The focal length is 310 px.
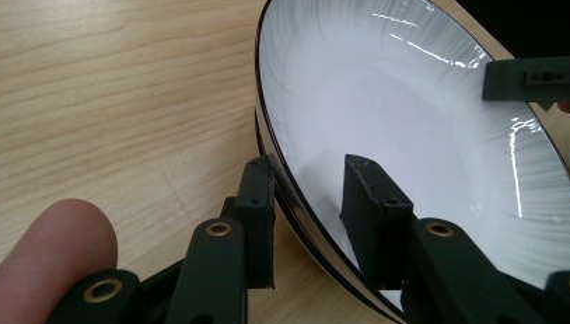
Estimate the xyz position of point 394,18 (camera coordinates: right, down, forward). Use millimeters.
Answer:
(67, -87, 185)

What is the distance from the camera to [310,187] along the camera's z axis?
0.391 ft

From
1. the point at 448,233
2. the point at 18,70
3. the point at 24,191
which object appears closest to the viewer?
the point at 448,233

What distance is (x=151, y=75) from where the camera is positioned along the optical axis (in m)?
0.16

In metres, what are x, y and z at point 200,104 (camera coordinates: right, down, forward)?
(-0.045, -0.031, 0.162)

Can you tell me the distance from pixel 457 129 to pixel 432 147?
2.6cm

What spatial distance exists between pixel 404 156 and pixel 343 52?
68mm

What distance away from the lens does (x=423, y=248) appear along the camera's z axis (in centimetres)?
6.2

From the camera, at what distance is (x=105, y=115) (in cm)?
14.1

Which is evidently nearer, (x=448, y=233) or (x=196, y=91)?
(x=448, y=233)

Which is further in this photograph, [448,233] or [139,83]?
[139,83]

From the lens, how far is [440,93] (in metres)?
0.19

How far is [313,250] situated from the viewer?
0.09 metres

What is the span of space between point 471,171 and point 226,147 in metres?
0.14

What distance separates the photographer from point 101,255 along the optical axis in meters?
0.06

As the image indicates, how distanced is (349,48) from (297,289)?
13.2cm

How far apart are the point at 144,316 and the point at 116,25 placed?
16.5 cm

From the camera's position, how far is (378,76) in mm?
182

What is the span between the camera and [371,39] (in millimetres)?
183

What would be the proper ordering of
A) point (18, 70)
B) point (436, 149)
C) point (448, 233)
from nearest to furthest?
point (448, 233)
point (18, 70)
point (436, 149)

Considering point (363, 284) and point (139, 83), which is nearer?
point (363, 284)

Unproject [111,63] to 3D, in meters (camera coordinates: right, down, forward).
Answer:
(-0.089, -0.050, 0.155)

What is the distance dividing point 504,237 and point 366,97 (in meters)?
0.11
